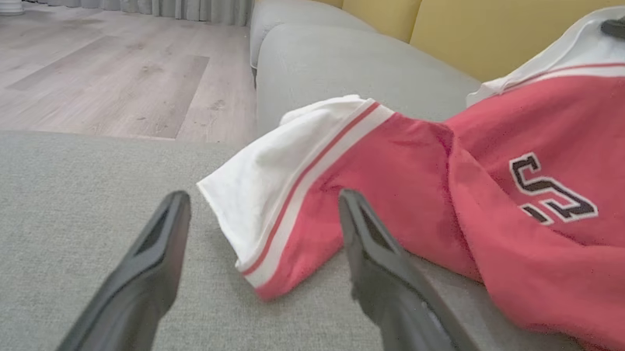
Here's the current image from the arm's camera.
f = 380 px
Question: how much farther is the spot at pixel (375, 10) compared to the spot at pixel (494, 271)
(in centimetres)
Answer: 175.9 cm

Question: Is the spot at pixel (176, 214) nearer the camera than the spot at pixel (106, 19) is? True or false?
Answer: true

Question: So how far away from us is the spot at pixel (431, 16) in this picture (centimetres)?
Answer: 147.8 cm

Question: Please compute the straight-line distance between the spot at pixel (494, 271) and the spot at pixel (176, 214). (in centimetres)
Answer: 18.9 cm

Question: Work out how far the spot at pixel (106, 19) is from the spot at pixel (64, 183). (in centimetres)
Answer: 310.8 cm

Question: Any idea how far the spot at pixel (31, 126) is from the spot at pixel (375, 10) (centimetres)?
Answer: 164.2 cm

